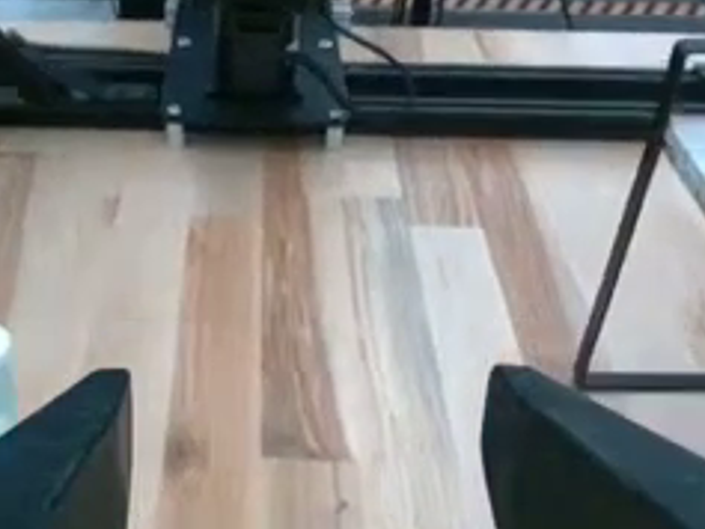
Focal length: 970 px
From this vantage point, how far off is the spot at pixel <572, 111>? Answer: Maybe 68.7 cm.
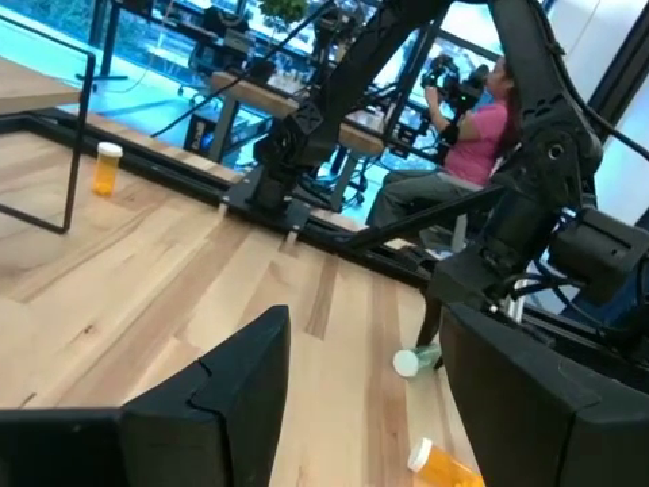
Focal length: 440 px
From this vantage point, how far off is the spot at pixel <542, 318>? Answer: Maybe 71.1 cm.
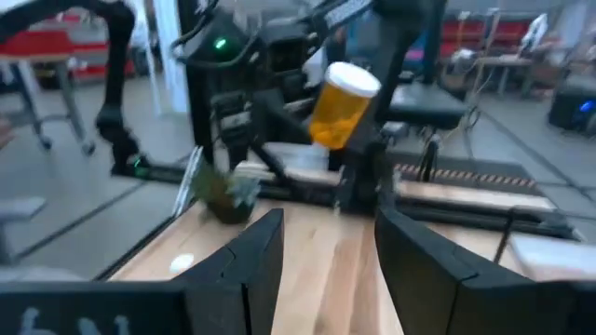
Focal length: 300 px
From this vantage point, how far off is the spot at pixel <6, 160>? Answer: Maybe 273.1 cm.
